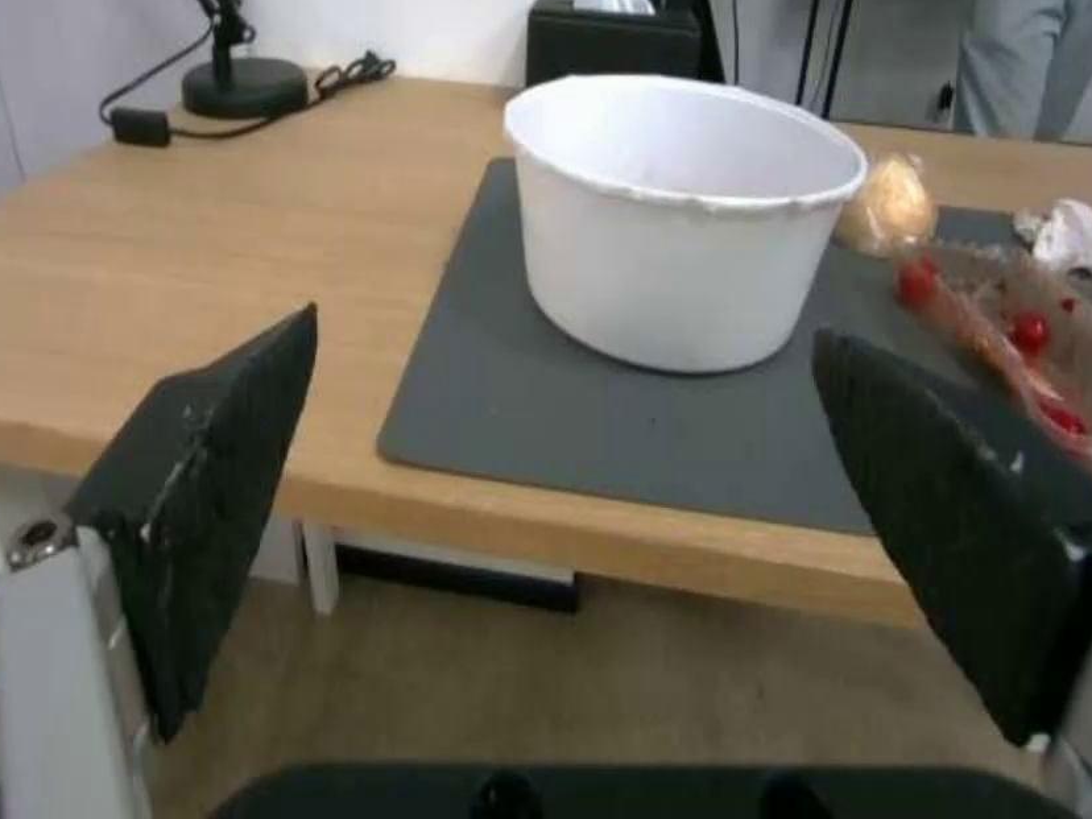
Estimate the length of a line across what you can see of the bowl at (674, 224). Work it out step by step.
True size: about 17.9 cm
Opposite edges: (518, 198), (824, 250)
Apparent size = sqrt((824 - 518)^2 + (250 - 198)^2) = 310 px
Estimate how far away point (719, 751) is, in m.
1.06
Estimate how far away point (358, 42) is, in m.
0.90
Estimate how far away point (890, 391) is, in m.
0.10
